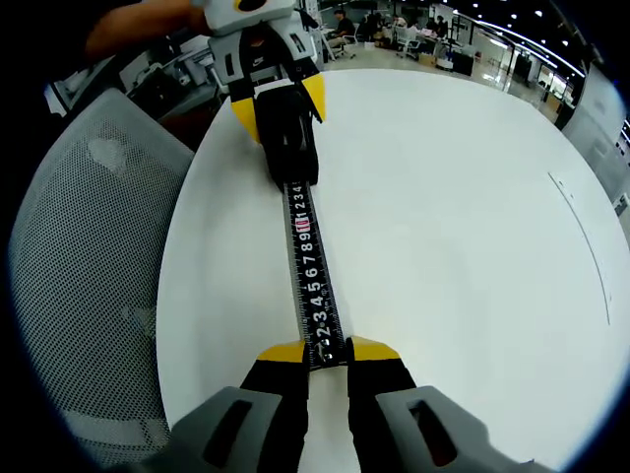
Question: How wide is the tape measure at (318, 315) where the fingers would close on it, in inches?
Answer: 1.0 inches.

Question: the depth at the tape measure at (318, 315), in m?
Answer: 0.127 meters.

